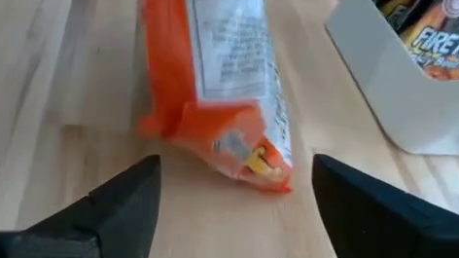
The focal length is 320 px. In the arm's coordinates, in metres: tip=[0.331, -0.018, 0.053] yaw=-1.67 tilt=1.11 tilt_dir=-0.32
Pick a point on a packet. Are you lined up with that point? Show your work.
Packet: at (219, 112)
Going straight down, the gripper lands at: (178, 230)
Error right in the picture ≈ -0.013 m, after correcting for the viewing angle (in raw pixels, the point is right of the landing spot)
Error up in the picture ≈ 0.012 m
Picture right, in the arm's axes = (cos(yaw), sin(yaw)) = (cos(-1.67), sin(-1.67)) = (-0.099, -0.995)
Picture up, in the arm's axes = (-sin(yaw), cos(yaw)) = (0.995, -0.099)
Move = error right × picture right + error up × picture up = -0.013 × (-0.099, -0.995) + 0.012 × (0.995, -0.099) = (0.013, 0.012) m
Goal = tip + move = (0.331, -0.018) + (0.013, 0.012) = (0.344, -0.006) m
Distance to move = √(0.013² + 0.012²) = 0.018 m
Lined up (within 0.02 m)? 0.018 < 0.02, so yes
